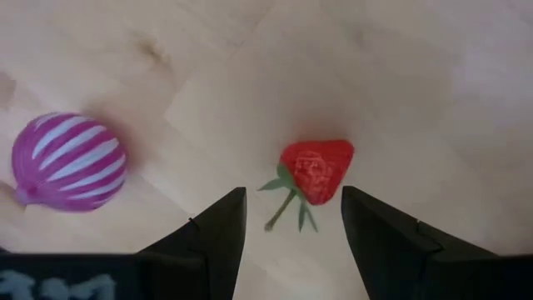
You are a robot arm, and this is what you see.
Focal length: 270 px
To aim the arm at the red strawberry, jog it 11 mm to the right and 8 mm up.
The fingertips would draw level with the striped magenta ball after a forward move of 20 mm.
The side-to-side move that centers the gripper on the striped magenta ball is 106 mm to the left.
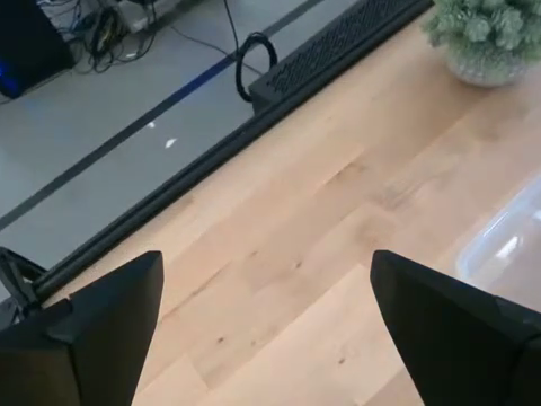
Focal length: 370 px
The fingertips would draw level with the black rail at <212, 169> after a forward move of 362 mm.
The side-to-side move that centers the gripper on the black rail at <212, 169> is 44 mm to the left.
